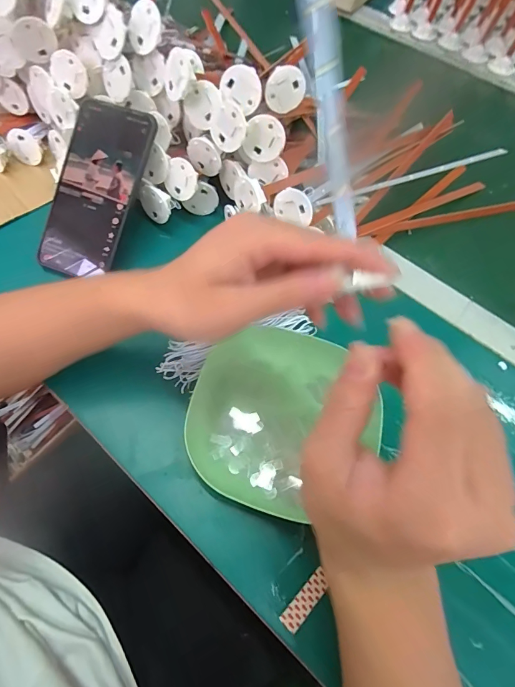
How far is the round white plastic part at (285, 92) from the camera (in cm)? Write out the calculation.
Opposite edges: (285, 64), (285, 114)
Physical span across the view ~ 4.9 cm
Span in the image = 114 - 64 = 50 px
Focal length ~ 380 px
Depth = focal length * physical span / span in the image = 380 * 4.9 / 50 = 37.2 cm
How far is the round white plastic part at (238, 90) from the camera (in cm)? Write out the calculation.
Opposite edges: (245, 64), (245, 116)
Physical span across the view ~ 4.5 cm
Span in the image = 116 - 64 = 52 px
Depth = focal length * physical span / span in the image = 380 * 4.5 / 52 = 32.9 cm
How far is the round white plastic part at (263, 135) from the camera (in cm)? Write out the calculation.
Opposite edges: (263, 114), (263, 162)
Physical span across the view ~ 4.4 cm
Span in the image = 162 - 114 = 48 px
Depth = focal length * physical span / span in the image = 380 * 4.4 / 48 = 34.8 cm
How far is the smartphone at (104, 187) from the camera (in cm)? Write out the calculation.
Opposite edges: (122, 105), (71, 277)
Physical span across the view ~ 17.2 cm
Span in the image = sqrt((122 - 71)**2 + (277 - 105)**2) = 179 px
Depth = focal length * physical span / span in the image = 380 * 17.2 / 179 = 36.5 cm
